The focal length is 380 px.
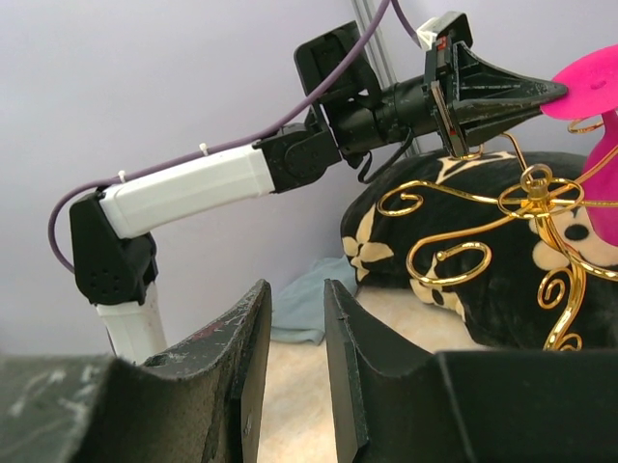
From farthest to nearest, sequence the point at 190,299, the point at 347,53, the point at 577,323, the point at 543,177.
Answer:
the point at 190,299, the point at 543,177, the point at 577,323, the point at 347,53

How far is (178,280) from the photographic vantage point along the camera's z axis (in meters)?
0.83

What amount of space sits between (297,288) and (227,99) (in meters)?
0.45

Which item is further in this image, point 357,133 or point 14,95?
point 14,95

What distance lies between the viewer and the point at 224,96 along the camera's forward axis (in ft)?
2.58

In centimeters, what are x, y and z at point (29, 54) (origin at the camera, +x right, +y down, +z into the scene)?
(-48.1, -31.0, 64.4)

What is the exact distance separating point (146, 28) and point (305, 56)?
503 millimetres

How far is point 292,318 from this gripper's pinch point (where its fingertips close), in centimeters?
67.2

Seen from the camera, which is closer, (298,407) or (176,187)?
(176,187)

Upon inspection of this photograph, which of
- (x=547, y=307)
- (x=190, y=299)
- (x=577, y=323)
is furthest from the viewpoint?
(x=190, y=299)

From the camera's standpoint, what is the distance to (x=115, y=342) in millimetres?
458

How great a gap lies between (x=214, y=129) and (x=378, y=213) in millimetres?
381

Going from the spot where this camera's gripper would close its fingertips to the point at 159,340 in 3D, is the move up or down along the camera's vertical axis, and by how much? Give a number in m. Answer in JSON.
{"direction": "down", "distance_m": 0.116}

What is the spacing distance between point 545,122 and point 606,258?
0.33m

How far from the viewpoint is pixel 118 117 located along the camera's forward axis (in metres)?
0.72

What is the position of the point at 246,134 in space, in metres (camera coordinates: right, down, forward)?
(-0.135, -0.218, 0.821)

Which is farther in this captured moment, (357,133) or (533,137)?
(533,137)

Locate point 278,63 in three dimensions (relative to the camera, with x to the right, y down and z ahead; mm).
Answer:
(-65, -370, 812)

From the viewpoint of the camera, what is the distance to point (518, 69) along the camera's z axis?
0.64 metres

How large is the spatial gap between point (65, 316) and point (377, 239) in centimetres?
64.6

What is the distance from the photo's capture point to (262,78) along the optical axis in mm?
806

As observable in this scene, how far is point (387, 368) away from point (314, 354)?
68.1 cm

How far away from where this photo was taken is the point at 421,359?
0.07 metres

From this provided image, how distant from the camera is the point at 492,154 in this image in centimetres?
63.7

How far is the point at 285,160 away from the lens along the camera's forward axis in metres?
0.39

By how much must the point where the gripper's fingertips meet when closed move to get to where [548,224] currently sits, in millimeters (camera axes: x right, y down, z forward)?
(181, -28, 127)

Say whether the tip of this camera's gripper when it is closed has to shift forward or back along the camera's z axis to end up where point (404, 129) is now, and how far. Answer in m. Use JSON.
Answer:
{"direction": "forward", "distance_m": 0.215}
